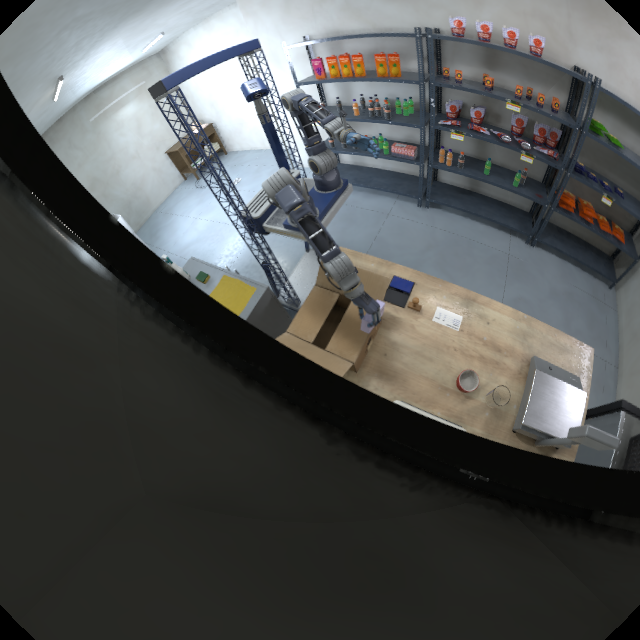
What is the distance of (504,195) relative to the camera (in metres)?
2.076

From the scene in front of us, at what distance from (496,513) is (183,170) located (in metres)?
6.018

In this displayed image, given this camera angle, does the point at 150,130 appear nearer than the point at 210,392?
No

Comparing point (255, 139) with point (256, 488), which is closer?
point (256, 488)

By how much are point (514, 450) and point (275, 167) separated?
4.278 meters

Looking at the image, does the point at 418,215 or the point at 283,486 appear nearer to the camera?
the point at 283,486

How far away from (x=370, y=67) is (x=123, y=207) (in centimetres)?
442.1

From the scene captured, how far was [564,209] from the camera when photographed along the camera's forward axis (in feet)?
4.757

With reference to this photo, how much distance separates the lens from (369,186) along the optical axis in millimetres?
2610

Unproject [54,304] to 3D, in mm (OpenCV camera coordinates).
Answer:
(-373, -22, 224)

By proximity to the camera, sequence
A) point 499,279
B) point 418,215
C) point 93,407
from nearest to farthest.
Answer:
1. point 93,407
2. point 499,279
3. point 418,215

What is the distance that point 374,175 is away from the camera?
8.798 feet

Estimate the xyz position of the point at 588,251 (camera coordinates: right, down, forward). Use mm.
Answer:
(2939, -750, 1645)

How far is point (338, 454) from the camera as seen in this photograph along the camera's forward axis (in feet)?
2.020

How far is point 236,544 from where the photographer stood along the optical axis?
3.90 inches

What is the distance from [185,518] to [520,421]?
42.57 inches

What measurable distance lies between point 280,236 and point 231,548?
2864 millimetres

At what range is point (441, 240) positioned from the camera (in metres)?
2.256

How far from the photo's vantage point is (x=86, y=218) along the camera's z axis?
0.074ft

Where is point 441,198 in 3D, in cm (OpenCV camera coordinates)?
(128.7, -128.7, 231.7)

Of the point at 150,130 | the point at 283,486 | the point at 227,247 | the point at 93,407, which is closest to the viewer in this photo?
the point at 93,407

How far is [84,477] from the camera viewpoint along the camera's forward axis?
70mm

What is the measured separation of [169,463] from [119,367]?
0.179 m
